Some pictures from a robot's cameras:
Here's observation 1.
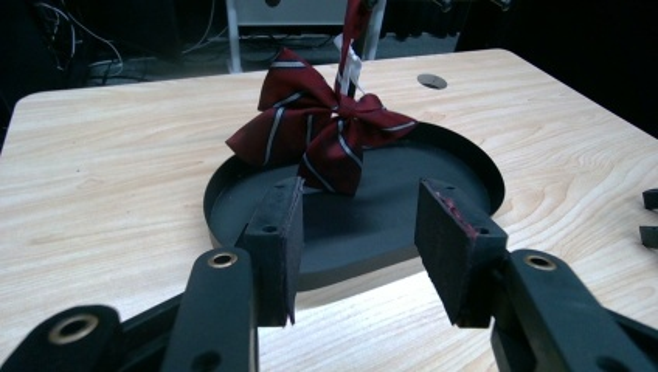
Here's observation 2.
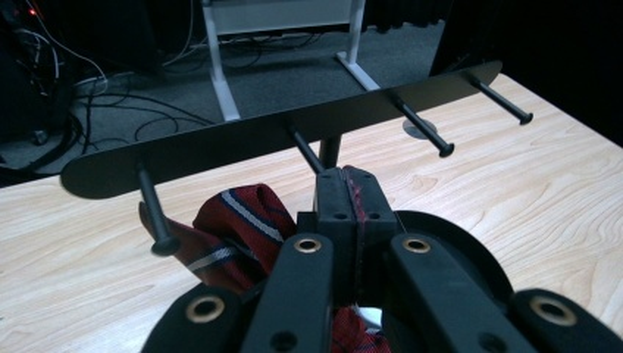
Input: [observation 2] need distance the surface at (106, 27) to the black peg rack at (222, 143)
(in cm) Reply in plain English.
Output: The Euclidean distance from the surface at (106, 27) to the black peg rack at (222, 143) measures 165.7 centimetres.
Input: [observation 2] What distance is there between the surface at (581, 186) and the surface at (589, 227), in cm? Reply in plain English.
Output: Measured in 3D, the distance from the surface at (581, 186) to the surface at (589, 227) is 6.7 centimetres.
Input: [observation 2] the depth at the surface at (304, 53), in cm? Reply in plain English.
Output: The distance from the camera to the surface at (304, 53) comes out to 188.8 centimetres.
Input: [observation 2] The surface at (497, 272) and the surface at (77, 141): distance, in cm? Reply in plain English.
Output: From the surface at (497, 272) to the surface at (77, 141) it is 154.3 centimetres.
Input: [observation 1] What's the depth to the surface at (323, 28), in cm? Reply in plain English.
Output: Relative to the camera, the surface at (323, 28) sits at a depth of 210.2 centimetres.
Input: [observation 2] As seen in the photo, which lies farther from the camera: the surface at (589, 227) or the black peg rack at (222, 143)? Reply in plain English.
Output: Depth comparison of the surface at (589, 227) and the black peg rack at (222, 143): the farther is the surface at (589, 227).
